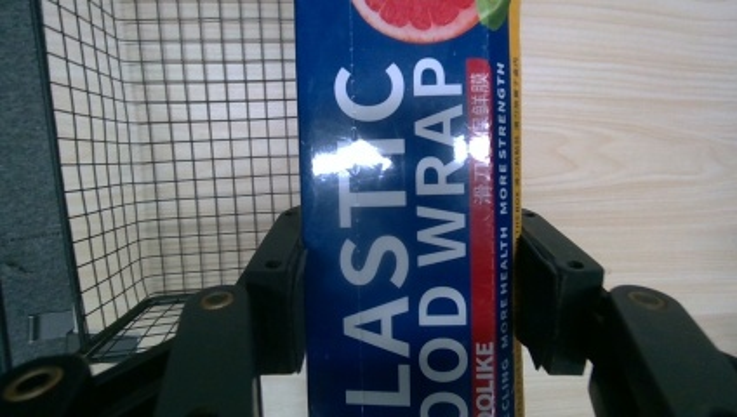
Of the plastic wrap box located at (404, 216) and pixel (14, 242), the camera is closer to the plastic wrap box located at (404, 216).
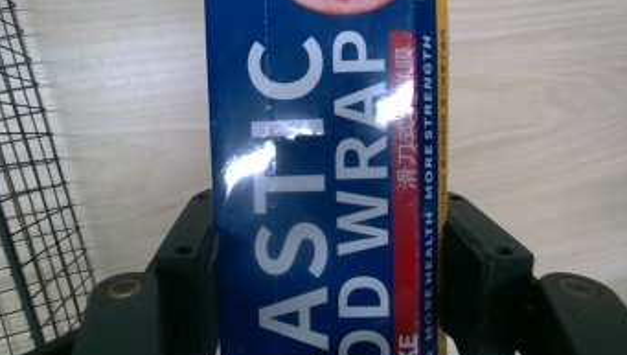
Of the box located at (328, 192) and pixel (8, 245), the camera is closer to the box located at (328, 192).
